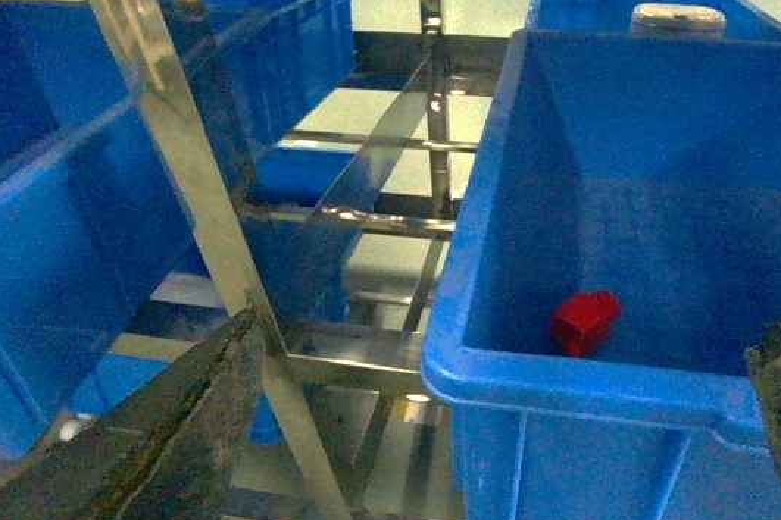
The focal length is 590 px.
If the end effector travels 60cm straight along where it's pointed, does it stop short of the small red block? Return a boolean. -> False
The small red block right of the gripper? Return a boolean. -> True
